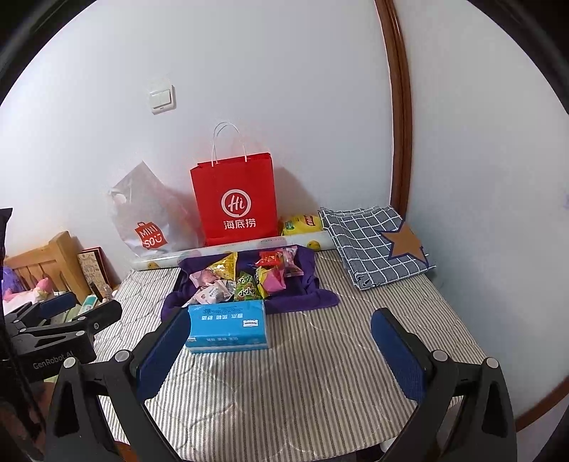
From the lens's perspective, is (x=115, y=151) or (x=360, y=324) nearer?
(x=360, y=324)

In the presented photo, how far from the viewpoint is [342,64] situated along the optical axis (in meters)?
0.511

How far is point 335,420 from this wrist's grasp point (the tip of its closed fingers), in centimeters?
26.8

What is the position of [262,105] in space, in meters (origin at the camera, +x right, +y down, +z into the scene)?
(-0.056, -0.438, 0.575)

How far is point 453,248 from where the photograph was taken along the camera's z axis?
1.594 feet

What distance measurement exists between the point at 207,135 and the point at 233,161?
0.159m

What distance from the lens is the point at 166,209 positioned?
0.557m

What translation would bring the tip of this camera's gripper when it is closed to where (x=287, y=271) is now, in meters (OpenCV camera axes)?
(0.016, 0.023, 0.400)

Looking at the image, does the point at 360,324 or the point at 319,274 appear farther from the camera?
the point at 319,274

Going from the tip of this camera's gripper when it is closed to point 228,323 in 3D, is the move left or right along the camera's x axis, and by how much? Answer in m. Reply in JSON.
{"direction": "left", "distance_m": 0.093}

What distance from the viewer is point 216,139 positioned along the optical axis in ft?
2.011

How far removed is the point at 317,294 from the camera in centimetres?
44.7

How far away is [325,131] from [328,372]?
0.669m

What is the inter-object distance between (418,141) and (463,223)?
0.319 metres

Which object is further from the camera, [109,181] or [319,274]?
[109,181]

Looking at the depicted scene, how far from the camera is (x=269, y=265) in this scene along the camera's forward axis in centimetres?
47.1

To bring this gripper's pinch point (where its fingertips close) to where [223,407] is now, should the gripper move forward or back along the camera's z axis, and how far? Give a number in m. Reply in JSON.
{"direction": "forward", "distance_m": 0.146}

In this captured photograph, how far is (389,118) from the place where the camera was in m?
0.614

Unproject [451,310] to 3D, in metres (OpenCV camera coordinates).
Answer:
(0.408, 0.151, 0.389)

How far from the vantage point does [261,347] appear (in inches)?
14.47

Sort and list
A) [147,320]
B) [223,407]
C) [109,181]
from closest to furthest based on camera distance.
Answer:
[223,407] → [147,320] → [109,181]

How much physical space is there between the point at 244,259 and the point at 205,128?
17.05 inches

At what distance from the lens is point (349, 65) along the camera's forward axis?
0.513m

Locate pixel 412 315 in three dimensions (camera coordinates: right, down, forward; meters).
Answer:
(0.289, 0.149, 0.402)

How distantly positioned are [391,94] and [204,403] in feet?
3.275

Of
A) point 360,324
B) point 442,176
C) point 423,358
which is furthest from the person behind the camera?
point 442,176

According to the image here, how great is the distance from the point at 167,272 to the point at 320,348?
49.0 centimetres
